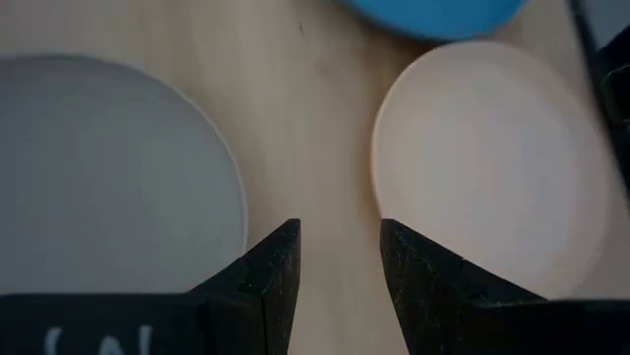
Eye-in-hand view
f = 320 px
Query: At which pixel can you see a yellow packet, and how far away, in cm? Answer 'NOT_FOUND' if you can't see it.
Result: NOT_FOUND
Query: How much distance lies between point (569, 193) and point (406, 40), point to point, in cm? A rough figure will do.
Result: 18
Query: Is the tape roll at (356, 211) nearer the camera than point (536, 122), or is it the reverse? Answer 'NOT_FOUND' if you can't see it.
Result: NOT_FOUND
